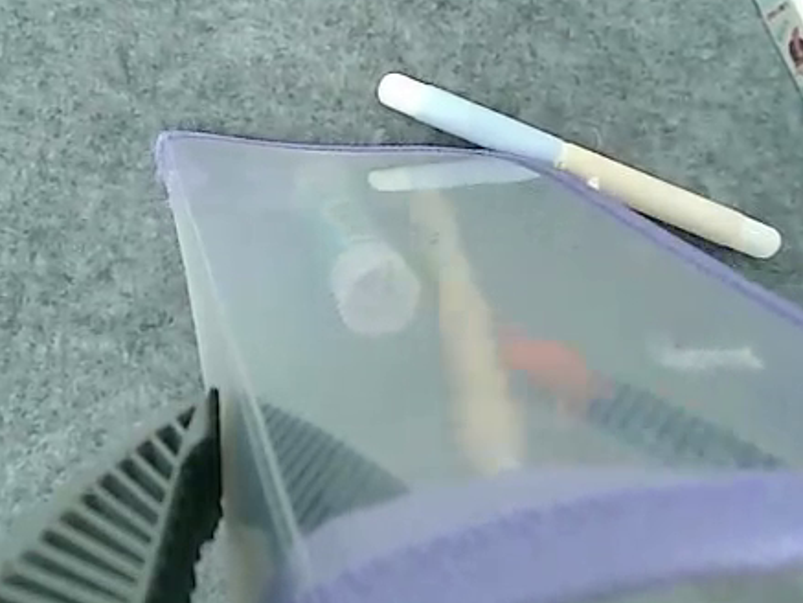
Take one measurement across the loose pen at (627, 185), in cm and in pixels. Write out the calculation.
Actual size ≈ 14.2 cm
Opposite edges: (381, 84), (780, 249)
Apparent size = √((780 - 381)² + (249 - 84)²) = 432 px
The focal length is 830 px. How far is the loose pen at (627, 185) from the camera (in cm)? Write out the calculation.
Depth = focal length · actual size / apparent size = 830 · 14.2 / 432 = 27.3 cm
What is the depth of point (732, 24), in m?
0.295
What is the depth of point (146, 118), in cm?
27.1
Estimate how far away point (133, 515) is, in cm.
10.0
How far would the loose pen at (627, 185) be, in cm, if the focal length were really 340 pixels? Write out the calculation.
Depth = focal length · actual size / apparent size = 340 · 14.2 / 432 = 11.2 cm
